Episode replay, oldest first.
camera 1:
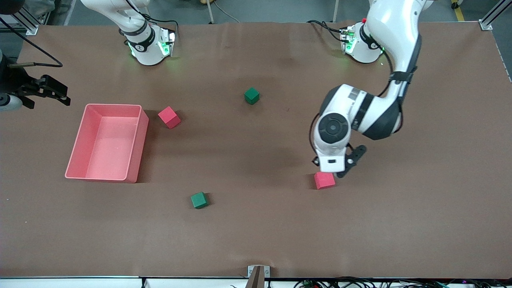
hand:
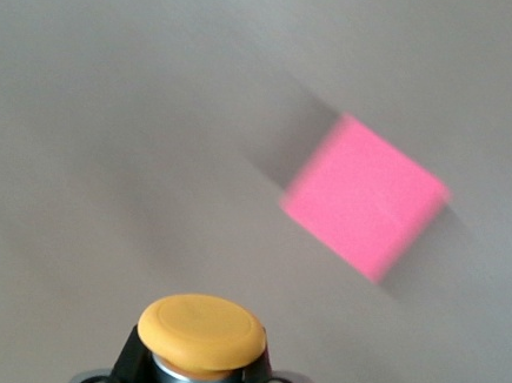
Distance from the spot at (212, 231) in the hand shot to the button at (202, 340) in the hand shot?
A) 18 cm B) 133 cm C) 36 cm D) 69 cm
A
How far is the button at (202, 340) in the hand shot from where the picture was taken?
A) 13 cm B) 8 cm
A
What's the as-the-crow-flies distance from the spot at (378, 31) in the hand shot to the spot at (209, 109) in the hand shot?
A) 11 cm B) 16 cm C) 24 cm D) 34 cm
A
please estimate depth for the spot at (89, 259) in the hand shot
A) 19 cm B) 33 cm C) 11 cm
B
